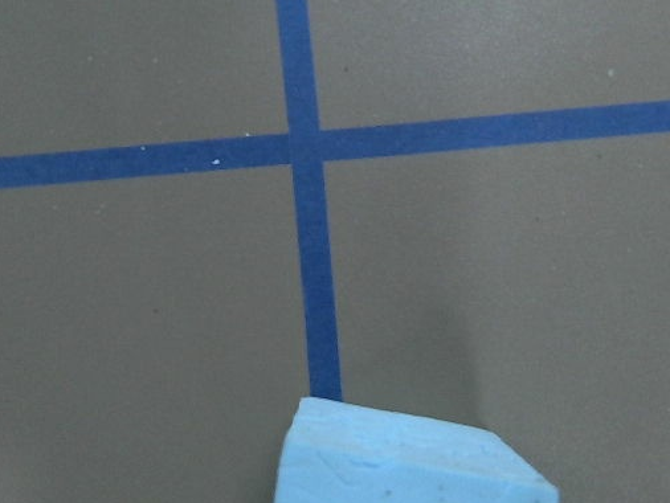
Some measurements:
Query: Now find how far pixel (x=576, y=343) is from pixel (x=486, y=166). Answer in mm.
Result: About 63 mm.
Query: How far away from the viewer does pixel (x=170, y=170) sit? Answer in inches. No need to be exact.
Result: The camera is 8 in from pixel (x=170, y=170).
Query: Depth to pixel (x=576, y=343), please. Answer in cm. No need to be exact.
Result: Somewhere near 19 cm.
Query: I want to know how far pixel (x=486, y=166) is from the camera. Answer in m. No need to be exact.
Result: It's roughly 0.20 m from the lens.
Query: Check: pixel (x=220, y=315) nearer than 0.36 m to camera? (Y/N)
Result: Y
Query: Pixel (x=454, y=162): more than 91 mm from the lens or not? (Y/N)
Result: Y
